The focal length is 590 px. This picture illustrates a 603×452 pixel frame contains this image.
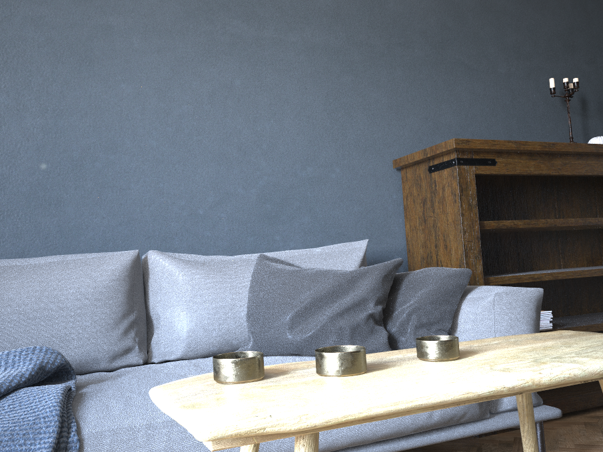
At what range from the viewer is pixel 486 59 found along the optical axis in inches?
120

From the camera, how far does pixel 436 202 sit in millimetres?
2502

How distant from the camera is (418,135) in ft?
9.27

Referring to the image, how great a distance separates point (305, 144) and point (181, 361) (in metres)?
1.12

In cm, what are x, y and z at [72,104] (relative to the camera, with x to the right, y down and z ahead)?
(-86, -45, 222)

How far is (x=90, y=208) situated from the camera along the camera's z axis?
7.24 ft

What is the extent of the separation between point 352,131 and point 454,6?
91cm

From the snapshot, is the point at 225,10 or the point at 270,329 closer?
the point at 270,329

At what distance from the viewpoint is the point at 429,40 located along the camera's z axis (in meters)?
2.90

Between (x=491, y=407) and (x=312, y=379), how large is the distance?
119cm

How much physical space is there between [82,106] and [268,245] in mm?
904

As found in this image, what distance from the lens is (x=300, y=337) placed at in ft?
5.86

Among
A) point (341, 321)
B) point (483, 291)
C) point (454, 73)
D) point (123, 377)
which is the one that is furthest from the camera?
point (454, 73)

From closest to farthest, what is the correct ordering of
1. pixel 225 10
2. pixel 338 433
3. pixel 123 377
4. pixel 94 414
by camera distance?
pixel 94 414 < pixel 338 433 < pixel 123 377 < pixel 225 10

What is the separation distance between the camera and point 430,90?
2.88 metres

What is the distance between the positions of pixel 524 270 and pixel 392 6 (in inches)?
57.1

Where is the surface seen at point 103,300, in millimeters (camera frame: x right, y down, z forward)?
(-619, 233, 1847)

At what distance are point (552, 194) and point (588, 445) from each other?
1.37 metres

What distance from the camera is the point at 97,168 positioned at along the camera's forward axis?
223cm

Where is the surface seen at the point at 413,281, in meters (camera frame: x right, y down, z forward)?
(0.37, 0.18, 1.95)

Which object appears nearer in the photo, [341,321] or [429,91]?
[341,321]

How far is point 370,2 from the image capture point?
2786 millimetres

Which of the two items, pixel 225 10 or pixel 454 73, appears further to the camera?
pixel 454 73
